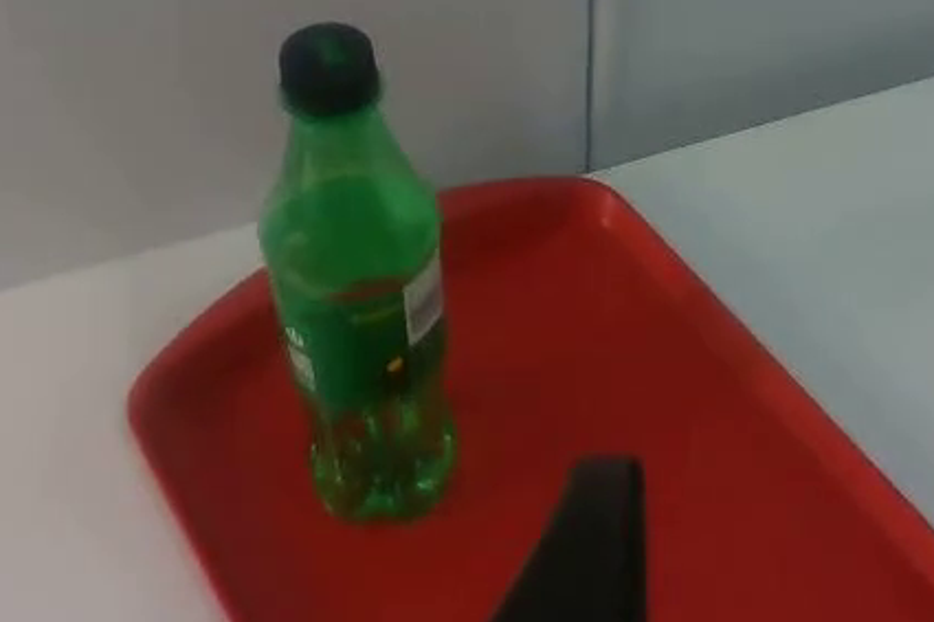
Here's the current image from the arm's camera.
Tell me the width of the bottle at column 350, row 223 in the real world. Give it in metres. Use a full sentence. A gripper closing on the bottle at column 350, row 223 needs an opening of about 0.057 metres.
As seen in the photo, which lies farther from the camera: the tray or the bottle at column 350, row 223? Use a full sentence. Of the tray and the bottle at column 350, row 223, the more remote from the camera is the tray.
